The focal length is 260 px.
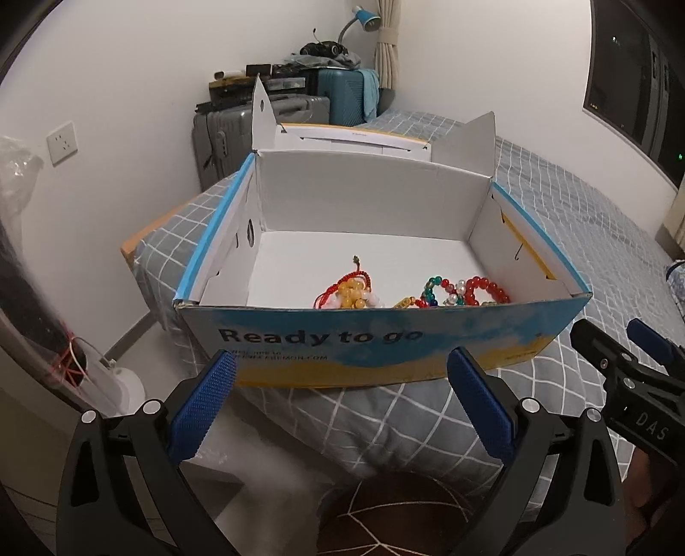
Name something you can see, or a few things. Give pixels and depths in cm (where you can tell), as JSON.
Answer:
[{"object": "box lid", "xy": [355, 137], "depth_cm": 50.2}, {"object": "multicolour bead bracelet", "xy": [437, 289]}, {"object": "red bead bracelet", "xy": [488, 289]}]

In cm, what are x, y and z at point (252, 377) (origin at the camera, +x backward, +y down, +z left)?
(-19.1, 7.6, 7.0)

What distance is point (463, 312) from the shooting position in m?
0.15

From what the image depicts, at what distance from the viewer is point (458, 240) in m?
0.40

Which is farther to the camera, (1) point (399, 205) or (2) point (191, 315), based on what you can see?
(1) point (399, 205)

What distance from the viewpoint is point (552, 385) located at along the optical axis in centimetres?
21.6

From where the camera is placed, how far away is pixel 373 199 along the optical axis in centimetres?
34.6

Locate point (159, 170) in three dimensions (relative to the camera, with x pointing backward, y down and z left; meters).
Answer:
(-0.641, -0.354, 0.582)

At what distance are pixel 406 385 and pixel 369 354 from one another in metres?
0.08

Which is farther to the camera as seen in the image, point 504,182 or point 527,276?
point 504,182

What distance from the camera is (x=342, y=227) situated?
37.4cm

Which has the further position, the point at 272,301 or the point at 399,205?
the point at 399,205

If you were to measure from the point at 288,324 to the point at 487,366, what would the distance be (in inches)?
8.42

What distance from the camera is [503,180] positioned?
736 mm

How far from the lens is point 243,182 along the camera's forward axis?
23.8cm

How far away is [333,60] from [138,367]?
1.44 m

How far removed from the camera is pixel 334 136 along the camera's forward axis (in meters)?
0.50

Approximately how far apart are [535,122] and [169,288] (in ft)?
4.90
